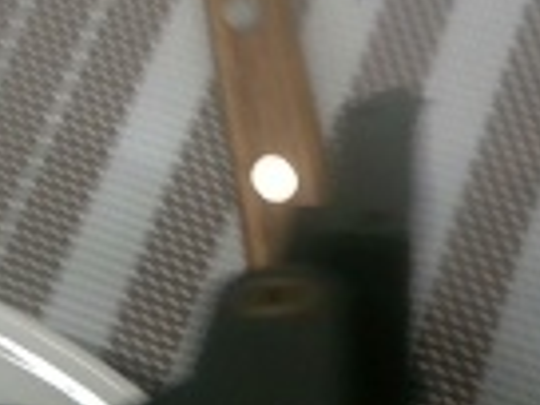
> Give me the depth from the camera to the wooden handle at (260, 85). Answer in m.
Close to 0.133 m.
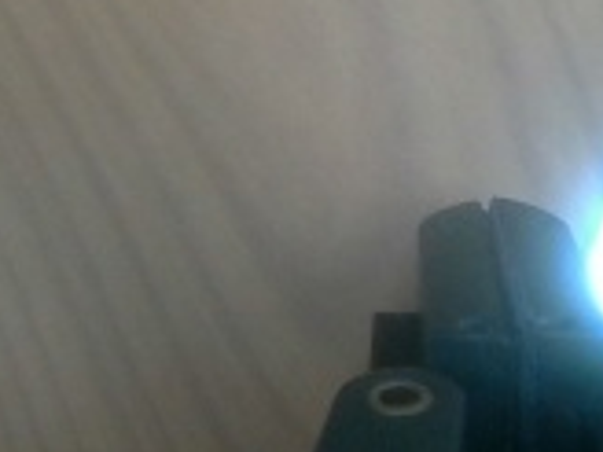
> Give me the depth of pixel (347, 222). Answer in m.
Close to 0.115 m.
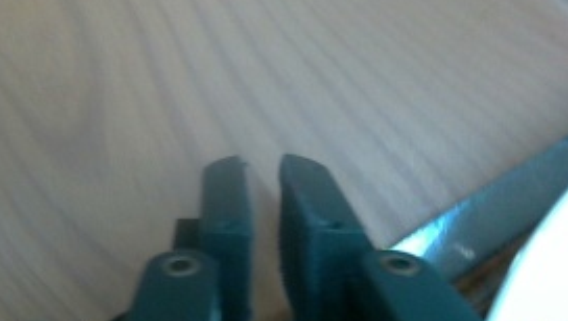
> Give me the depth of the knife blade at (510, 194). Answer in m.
Close to 0.132 m.
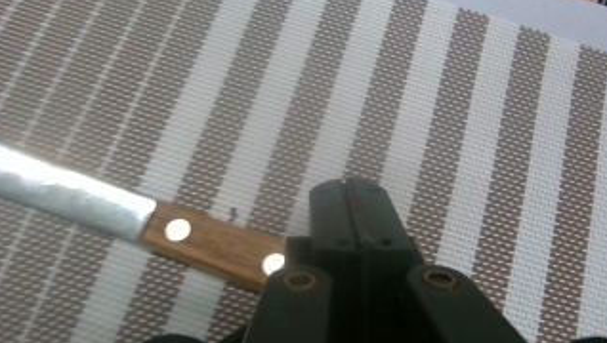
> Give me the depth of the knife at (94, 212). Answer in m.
Close to 0.119 m.
